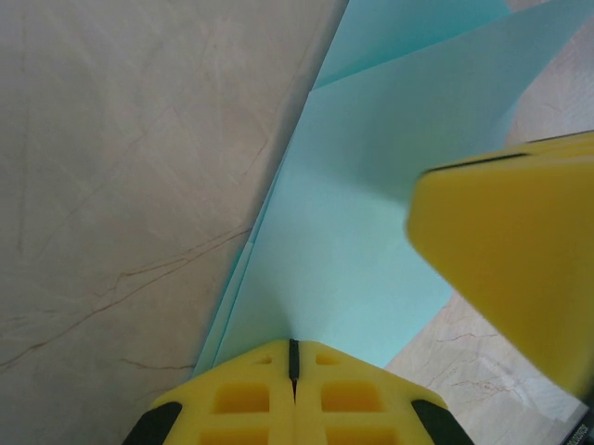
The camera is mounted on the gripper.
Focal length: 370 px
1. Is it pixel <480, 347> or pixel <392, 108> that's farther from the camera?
pixel <480, 347>
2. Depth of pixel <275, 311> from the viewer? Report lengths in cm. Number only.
8.9
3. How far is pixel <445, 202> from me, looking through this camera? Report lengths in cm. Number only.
6.7
